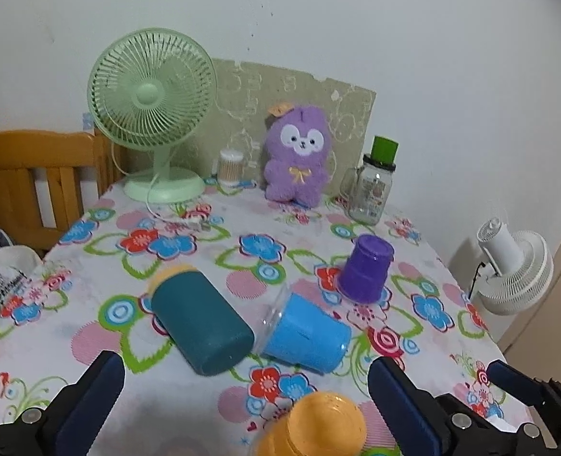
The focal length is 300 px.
Query: Camera distance of point column 299, row 26 in centimeters?
Result: 54.6 cm
Query: Depth to point column 469, row 310, please. (Unit: centimeters)
Result: 43.0 cm
Query: As seen in the photo, which lies farther from the camera: point column 68, row 186 or point column 444, row 422?
Result: point column 68, row 186
